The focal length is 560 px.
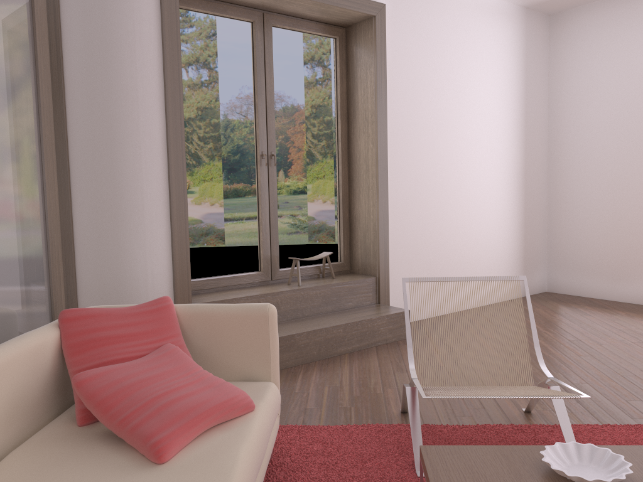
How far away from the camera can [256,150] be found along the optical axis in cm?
462

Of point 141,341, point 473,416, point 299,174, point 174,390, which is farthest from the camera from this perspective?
point 299,174

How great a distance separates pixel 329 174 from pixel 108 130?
6.76 feet

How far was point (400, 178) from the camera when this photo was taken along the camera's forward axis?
202 inches

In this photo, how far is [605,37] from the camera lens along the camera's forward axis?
19.5ft

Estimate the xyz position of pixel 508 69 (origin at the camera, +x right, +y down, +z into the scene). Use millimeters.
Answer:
(2023, -1853, 6030)

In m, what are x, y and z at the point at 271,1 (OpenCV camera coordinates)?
(-0.39, -1.89, 4.39)

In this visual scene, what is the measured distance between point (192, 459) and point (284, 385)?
195 centimetres

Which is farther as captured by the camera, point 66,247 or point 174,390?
point 66,247

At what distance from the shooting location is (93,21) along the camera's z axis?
3.61m

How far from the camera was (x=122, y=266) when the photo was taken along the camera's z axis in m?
3.74

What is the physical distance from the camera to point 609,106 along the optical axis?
5.97 metres

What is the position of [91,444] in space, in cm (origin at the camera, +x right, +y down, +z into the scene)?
(-75, 66, 181)

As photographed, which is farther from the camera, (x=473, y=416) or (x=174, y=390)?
(x=473, y=416)

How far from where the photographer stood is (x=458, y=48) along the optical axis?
18.1ft

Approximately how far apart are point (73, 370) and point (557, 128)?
5984mm

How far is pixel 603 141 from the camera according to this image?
6042 millimetres

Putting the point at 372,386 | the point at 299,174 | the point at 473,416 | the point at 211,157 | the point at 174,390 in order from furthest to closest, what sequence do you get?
the point at 299,174 → the point at 211,157 → the point at 372,386 → the point at 473,416 → the point at 174,390

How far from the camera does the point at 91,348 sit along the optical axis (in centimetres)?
214

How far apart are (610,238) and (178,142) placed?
4739 mm

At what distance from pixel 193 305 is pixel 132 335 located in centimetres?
33

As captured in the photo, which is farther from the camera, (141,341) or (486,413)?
(486,413)

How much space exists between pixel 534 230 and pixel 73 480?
5895 millimetres
